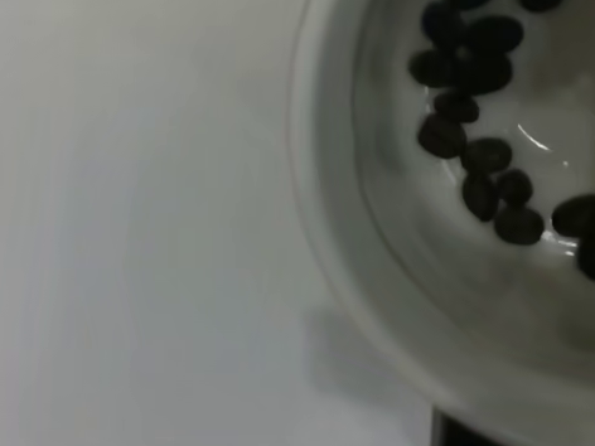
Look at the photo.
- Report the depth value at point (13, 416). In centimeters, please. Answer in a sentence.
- The camera is separated from point (13, 416) by 26.0 cm.
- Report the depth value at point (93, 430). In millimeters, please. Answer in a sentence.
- Measured from the camera, point (93, 430) is 251 mm away.
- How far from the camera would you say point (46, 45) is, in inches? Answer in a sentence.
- The distance between the lens and point (46, 45) is 8.9 in.
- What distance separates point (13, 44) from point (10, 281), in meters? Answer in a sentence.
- Measured point to point, point (13, 44) and point (10, 281) are 0.073 m apart.
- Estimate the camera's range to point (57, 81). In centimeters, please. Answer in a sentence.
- From the viewpoint of this photo, point (57, 81) is 22.7 cm away.
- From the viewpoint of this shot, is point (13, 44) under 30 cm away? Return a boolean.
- true
